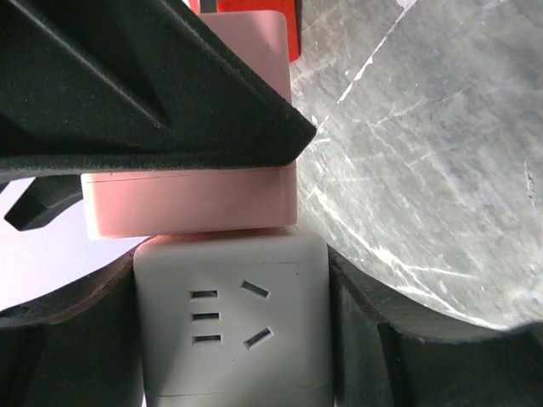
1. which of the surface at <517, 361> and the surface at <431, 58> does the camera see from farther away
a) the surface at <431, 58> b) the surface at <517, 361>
a
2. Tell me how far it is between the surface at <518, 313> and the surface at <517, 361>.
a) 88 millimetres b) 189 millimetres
b
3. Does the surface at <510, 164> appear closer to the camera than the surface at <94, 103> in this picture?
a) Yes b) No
b
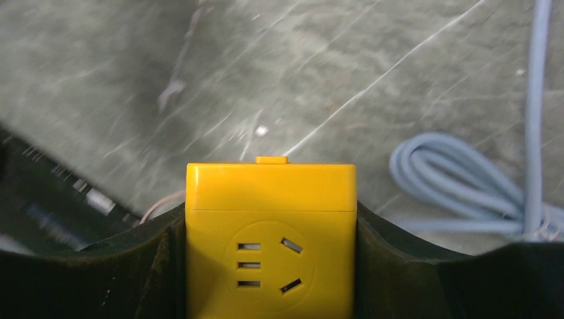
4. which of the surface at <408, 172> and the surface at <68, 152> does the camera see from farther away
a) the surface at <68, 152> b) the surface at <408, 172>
a
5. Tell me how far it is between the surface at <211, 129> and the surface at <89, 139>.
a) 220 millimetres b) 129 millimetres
b
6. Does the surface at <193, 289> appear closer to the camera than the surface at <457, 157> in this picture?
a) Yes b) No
a
